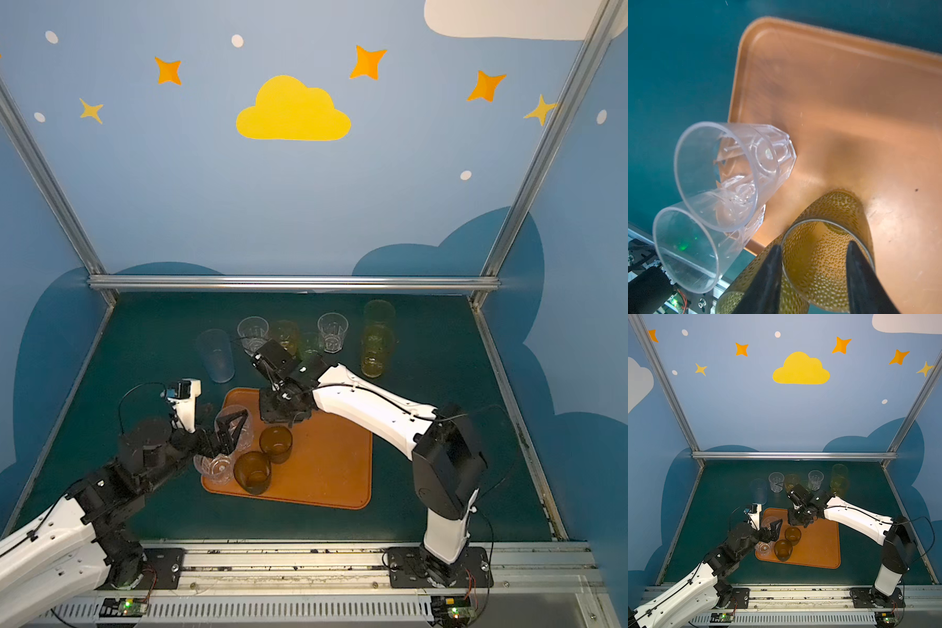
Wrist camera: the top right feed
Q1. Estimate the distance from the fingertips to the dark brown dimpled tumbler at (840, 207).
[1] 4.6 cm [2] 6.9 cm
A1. 2

